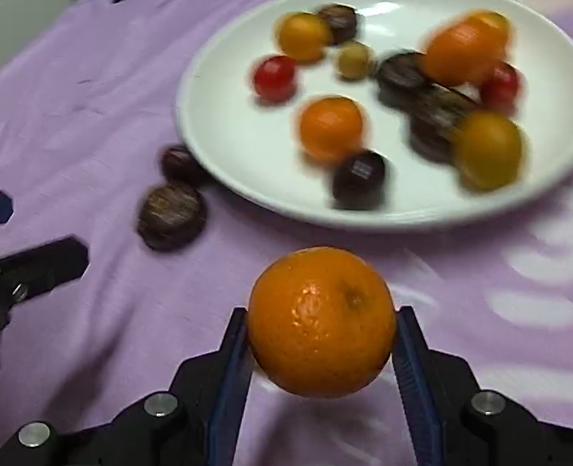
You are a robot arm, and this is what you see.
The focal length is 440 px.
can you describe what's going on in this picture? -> a black gripper has a round orange fruit between its fingers, above a purple cloth. behind it is a white dish with red, orange, yellowish and dark round fruits in it. a couple of dark round things sit on the cloth beside the dish.
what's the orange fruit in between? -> the two black gripper fingers
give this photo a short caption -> gripper holding an orange fruit
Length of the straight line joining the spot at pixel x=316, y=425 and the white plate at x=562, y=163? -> Roughly 15.3 cm.
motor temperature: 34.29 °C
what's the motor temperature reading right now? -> the motor temperature is 34.29 °c.
